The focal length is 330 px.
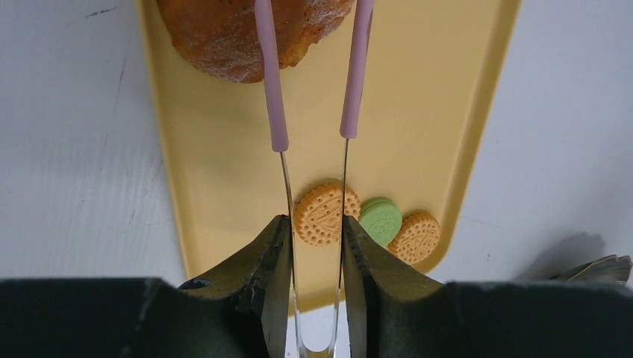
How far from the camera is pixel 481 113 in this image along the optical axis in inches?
9.60

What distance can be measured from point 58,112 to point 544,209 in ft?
1.427

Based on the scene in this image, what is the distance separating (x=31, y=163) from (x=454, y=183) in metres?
0.278

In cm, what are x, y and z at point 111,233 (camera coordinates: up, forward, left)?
(-2.9, 18.3, 12.0)

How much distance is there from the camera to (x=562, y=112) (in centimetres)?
29.6

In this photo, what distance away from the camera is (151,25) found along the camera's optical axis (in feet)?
0.467

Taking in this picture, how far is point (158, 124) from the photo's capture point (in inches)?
6.13

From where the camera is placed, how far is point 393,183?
0.248 meters

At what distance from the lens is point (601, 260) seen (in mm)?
401

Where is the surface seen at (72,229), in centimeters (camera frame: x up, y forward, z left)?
(-2.6, 17.4, 13.5)

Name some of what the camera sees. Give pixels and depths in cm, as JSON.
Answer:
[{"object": "cake", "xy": [224, 37], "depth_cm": 13.9}, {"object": "tray", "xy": [216, 171], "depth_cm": 18.8}]

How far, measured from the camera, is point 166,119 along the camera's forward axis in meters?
0.163

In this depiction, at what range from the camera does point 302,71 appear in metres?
0.183

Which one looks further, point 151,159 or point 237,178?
point 237,178

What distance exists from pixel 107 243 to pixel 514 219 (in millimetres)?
369

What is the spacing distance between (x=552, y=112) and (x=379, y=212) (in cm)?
19.2

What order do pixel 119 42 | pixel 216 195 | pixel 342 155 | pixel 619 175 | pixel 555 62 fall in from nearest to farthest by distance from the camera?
pixel 119 42
pixel 216 195
pixel 342 155
pixel 555 62
pixel 619 175

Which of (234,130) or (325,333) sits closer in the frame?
(234,130)
